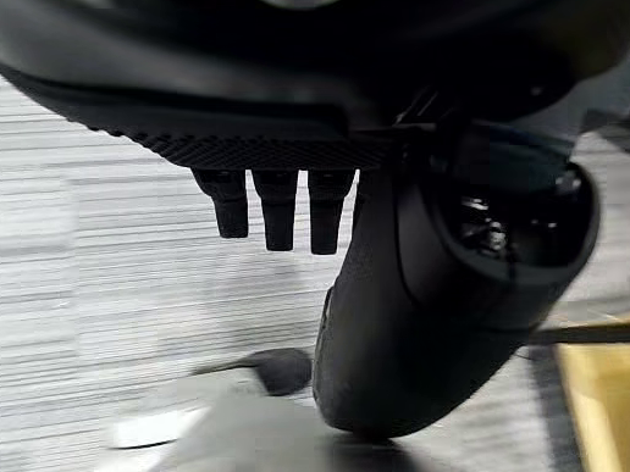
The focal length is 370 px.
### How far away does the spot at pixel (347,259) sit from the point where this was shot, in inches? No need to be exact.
Around 3 inches

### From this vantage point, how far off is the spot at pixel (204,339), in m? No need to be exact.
Around 0.55 metres

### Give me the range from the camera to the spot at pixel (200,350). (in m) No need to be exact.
Around 0.54 metres

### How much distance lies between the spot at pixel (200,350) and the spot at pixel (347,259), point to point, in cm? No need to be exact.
Around 52 centimetres

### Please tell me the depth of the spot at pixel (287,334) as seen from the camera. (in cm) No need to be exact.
Around 56 centimetres

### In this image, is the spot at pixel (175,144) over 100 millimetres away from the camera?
No

